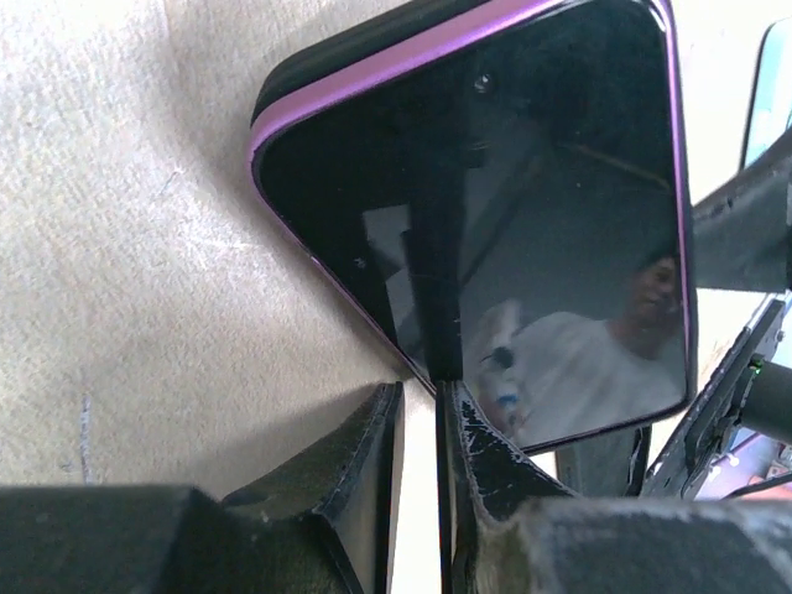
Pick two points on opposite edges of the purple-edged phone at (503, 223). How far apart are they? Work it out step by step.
Actual span ≈ 8.3 cm
Opposite edges: (296, 237), (689, 211)
Apparent span = √((689 - 296)² + (237 - 211)²) = 394 px
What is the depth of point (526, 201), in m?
0.108
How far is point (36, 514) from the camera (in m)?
0.033
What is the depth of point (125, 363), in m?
0.097
